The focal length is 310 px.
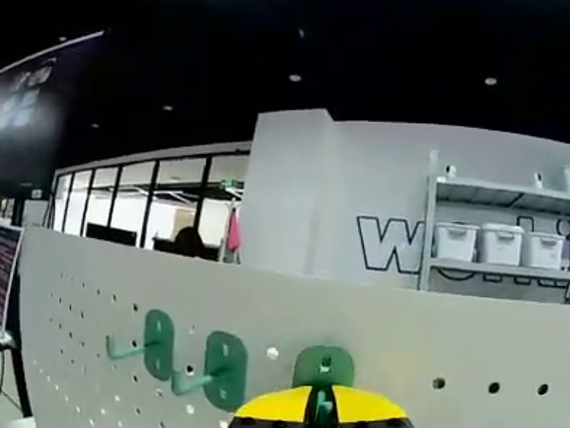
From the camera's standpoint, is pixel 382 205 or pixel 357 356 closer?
pixel 357 356

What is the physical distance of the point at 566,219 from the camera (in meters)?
1.830

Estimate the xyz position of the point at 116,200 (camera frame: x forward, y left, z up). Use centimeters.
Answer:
(460.9, 283.0, 27.6)

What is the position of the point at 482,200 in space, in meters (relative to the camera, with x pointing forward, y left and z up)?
(2.060, -1.539, 0.136)

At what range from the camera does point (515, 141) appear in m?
2.194

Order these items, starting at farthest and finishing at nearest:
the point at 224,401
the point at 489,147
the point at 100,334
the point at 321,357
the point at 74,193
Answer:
the point at 74,193 → the point at 489,147 → the point at 100,334 → the point at 224,401 → the point at 321,357

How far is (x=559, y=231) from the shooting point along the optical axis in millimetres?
1854

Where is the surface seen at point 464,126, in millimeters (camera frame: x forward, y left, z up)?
(2435, -1644, 857)

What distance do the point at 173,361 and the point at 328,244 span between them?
8.355ft

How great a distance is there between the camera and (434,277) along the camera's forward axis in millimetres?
2227

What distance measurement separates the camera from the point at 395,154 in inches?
102.77

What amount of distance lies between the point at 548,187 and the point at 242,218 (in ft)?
9.380

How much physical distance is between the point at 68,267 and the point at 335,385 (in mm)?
248

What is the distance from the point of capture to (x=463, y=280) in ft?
6.980

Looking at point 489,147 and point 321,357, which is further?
point 489,147

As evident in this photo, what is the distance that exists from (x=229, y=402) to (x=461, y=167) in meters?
2.749

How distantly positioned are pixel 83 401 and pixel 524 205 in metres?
2.718

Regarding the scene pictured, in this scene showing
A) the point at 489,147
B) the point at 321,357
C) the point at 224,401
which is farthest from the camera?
the point at 489,147

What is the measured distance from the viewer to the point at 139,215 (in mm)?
4323

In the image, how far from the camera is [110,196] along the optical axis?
4.643 metres

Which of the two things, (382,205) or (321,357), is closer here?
(321,357)

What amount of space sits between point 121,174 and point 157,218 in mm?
1249

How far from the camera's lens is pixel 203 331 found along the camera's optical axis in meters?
0.152
